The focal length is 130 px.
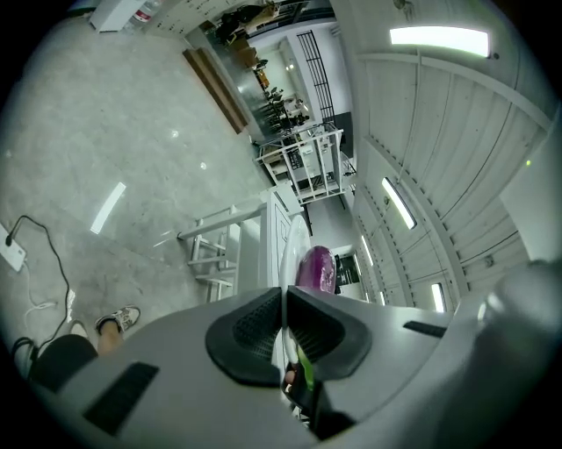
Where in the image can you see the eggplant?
[317, 268]

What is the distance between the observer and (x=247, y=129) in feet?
9.060

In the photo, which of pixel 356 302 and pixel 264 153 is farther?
pixel 264 153

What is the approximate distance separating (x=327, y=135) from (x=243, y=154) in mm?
1741

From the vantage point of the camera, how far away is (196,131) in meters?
1.238

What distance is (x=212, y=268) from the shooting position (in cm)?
111.1

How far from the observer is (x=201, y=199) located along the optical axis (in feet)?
3.863

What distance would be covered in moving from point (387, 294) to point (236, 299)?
535.9cm

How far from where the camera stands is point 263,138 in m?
2.933

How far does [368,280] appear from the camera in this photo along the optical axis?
4159mm

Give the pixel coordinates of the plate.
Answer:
[290,254]

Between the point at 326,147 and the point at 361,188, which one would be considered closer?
the point at 326,147

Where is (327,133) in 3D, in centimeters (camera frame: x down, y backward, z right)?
(-184.6, -235.9, 96.3)

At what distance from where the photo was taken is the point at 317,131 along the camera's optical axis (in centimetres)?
257.1

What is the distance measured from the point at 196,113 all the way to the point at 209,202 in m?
1.264

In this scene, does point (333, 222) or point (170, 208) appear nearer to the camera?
point (170, 208)

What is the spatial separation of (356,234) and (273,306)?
5167 mm

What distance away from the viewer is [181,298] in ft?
2.447

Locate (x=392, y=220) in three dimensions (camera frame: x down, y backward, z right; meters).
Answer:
(-0.057, -2.830, 2.842)
